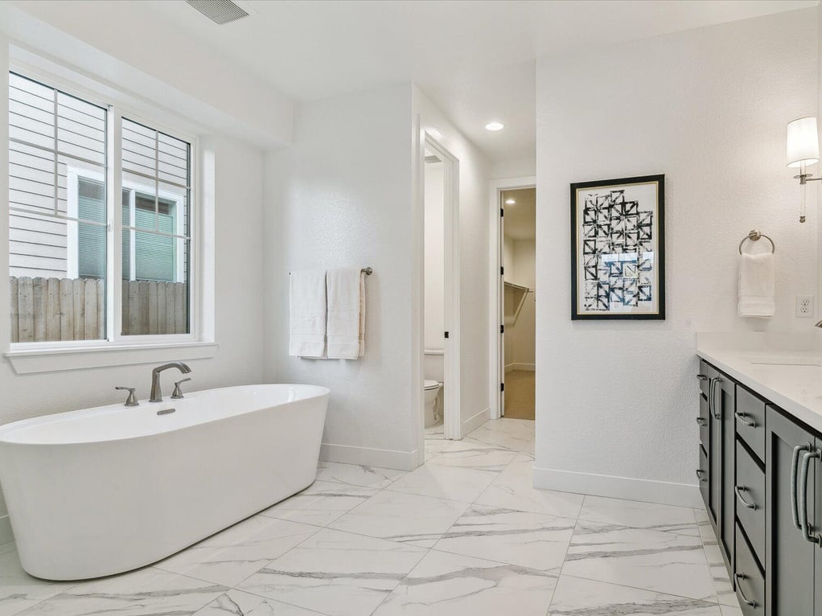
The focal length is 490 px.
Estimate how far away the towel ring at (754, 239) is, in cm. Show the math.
Edge pixels: (738, 245), (775, 245)
Real size ≈ 19.2 cm
Apparent size = 775 - 738 = 37 px
Depth = focal length × real size / apparent size = 490 × 19.2 / 37 = 254.3 cm
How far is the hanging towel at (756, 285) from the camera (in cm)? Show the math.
Edge pixels: (756, 254), (756, 317)
Real size ≈ 32.6 cm
Apparent size = 317 - 254 = 63 px
Depth = focal length × real size / apparent size = 490 × 32.6 / 63 = 253.6 cm
